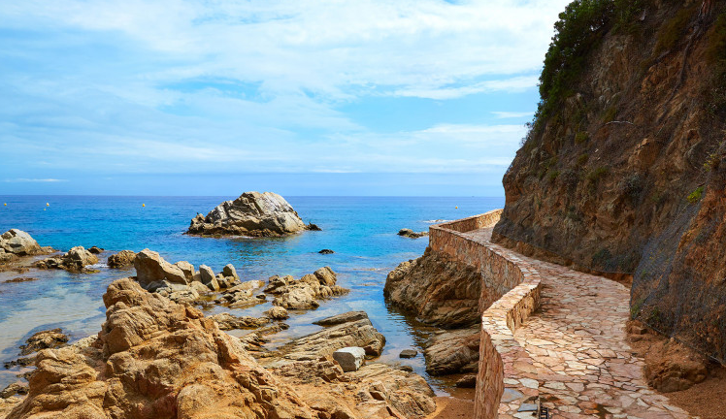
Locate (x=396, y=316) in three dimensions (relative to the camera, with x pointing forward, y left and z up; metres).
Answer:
(20.51, -1.58, -5.08)

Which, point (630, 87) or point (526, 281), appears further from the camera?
point (630, 87)

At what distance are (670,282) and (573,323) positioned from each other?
195 centimetres

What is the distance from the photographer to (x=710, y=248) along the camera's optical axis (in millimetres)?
6749

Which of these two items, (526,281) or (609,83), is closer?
(526,281)

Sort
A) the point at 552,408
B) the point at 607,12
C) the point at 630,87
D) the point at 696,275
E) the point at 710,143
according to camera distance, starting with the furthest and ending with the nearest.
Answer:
1. the point at 607,12
2. the point at 630,87
3. the point at 710,143
4. the point at 696,275
5. the point at 552,408

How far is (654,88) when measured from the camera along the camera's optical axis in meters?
13.8

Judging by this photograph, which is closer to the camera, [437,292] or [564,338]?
[564,338]

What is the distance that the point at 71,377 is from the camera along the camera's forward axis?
708cm

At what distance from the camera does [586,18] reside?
1782cm

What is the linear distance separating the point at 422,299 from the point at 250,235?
125ft

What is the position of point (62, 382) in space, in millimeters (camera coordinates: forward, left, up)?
(7022, 4829, -2788)

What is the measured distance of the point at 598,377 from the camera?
6.34 m

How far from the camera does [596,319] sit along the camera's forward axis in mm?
9040

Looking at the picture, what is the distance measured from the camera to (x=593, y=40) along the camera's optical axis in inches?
700

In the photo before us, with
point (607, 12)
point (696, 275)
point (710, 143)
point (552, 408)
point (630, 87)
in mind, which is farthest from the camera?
point (607, 12)

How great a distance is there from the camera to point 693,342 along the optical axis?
20.5ft

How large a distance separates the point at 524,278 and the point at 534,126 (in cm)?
1192

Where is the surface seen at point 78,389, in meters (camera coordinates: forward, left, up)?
(7.03, 4.59, -2.90)

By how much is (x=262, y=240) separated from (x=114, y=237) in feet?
70.9

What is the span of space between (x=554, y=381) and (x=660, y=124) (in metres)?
10.4

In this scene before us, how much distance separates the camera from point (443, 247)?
2123 cm

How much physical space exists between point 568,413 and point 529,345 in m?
2.36
